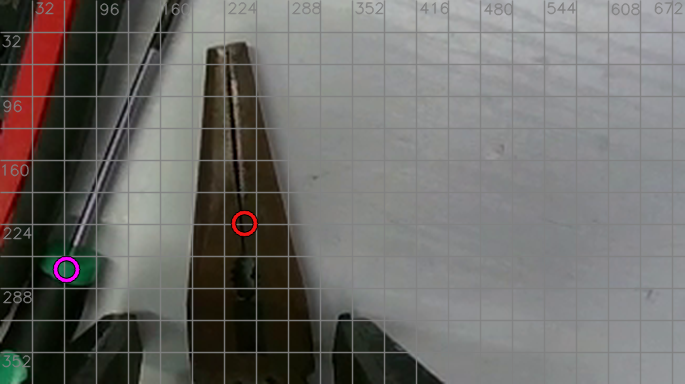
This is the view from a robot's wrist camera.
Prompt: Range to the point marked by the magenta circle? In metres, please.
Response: about 0.137 meters

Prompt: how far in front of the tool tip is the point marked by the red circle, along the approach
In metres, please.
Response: about 0.006 meters

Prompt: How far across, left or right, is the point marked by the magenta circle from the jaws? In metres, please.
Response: left by 0.027 meters

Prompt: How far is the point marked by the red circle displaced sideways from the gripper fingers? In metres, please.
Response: right by 0.002 meters

